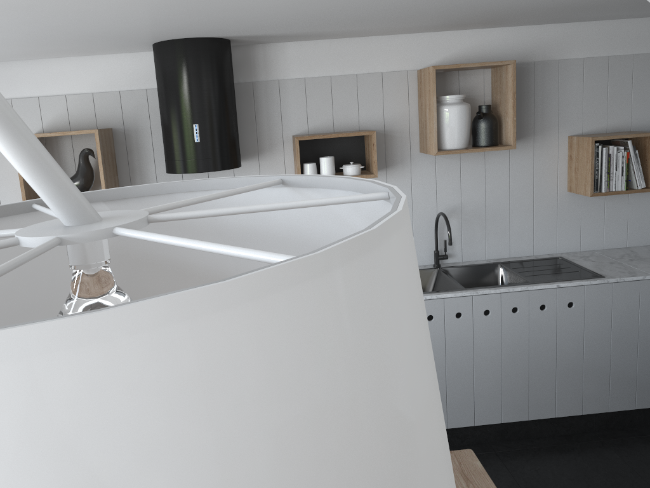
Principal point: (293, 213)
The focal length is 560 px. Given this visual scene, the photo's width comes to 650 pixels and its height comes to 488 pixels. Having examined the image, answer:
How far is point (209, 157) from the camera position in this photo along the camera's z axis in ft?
9.55

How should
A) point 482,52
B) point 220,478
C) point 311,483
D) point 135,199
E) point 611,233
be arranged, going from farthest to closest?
point 611,233, point 482,52, point 135,199, point 311,483, point 220,478

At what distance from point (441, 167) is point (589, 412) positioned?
1601 millimetres

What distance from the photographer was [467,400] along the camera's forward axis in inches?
121

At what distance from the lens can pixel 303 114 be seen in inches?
130

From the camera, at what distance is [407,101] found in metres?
3.34

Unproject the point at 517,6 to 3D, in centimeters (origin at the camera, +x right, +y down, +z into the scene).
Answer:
(104, -96, 260)

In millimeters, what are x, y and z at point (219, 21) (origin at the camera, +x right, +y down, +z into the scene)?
(-318, -824, 2409)

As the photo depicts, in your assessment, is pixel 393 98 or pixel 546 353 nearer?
pixel 546 353

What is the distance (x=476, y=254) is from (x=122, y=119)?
2301 mm

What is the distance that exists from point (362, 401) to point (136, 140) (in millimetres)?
3232

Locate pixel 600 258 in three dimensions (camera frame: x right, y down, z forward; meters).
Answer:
(1.85, 0.27, 3.37)

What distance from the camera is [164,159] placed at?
3.30 m

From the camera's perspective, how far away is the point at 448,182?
3.43 meters

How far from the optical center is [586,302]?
3008mm

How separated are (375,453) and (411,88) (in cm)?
327

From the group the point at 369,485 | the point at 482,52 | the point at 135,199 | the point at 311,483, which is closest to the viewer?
the point at 311,483

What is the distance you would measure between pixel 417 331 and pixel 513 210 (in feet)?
11.4

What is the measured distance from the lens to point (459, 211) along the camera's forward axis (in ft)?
11.4

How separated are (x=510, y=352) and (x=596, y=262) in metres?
0.82

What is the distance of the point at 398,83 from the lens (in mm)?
3314

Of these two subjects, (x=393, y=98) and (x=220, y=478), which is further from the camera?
(x=393, y=98)

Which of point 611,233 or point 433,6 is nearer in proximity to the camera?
point 433,6
